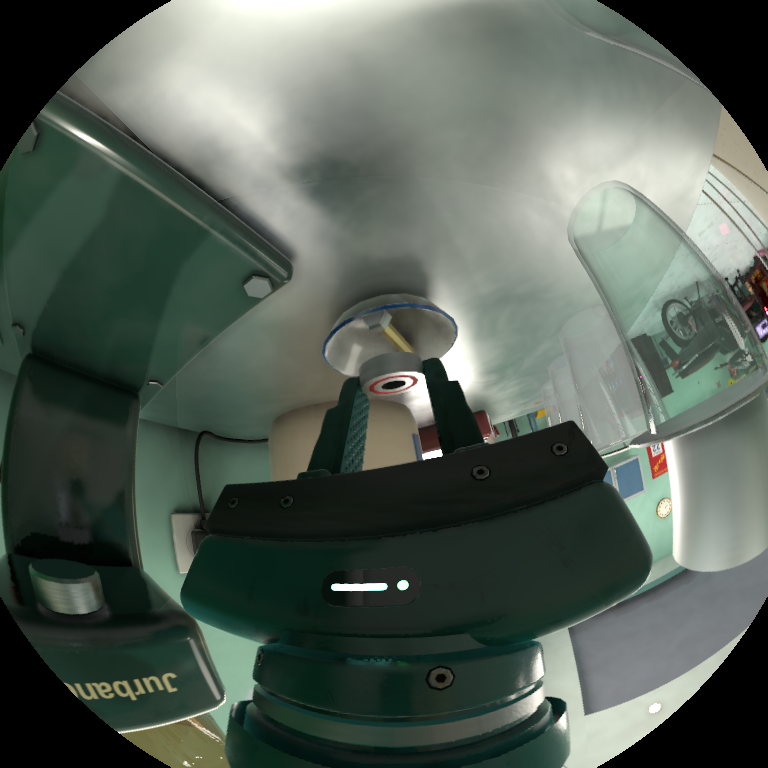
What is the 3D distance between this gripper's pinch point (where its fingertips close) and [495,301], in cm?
8.7

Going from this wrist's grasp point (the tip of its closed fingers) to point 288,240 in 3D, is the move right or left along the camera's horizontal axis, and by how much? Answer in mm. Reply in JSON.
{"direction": "left", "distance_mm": 47}

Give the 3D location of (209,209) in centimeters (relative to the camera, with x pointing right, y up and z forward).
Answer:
(-6.0, 6.0, 6.3)

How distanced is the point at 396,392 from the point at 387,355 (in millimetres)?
33

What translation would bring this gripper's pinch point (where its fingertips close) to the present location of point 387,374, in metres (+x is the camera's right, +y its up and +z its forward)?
(-0.005, 0.004, -0.025)

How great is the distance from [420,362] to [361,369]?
0.103ft

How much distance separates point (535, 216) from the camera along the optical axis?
0.096 meters

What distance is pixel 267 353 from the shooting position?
0.570 ft

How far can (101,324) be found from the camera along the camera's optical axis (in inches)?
3.20

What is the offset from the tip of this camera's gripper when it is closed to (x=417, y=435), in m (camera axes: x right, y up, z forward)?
(0.035, -0.065, 0.169)

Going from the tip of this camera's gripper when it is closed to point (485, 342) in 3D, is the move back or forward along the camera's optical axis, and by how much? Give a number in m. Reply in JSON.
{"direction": "forward", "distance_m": 0.059}

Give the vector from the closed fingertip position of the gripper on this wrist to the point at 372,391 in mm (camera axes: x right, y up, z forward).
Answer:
(-13, -5, -6)

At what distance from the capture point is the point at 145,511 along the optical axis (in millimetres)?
207

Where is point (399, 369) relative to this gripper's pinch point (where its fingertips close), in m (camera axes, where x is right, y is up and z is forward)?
(0.001, 0.006, -0.025)

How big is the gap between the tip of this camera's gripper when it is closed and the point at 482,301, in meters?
0.078

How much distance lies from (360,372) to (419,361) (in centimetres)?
3.2

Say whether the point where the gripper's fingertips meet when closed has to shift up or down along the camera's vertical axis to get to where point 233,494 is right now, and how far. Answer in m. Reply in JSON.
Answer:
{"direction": "down", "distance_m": 0.036}

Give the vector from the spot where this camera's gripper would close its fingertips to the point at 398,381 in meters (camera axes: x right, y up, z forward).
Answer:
(0.002, 0.001, -0.001)

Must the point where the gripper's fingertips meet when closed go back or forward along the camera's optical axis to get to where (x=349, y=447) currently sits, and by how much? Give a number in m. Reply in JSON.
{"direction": "back", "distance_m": 0.050}

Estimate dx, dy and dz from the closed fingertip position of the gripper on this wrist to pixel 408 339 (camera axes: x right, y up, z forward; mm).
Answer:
(10, 29, 25)
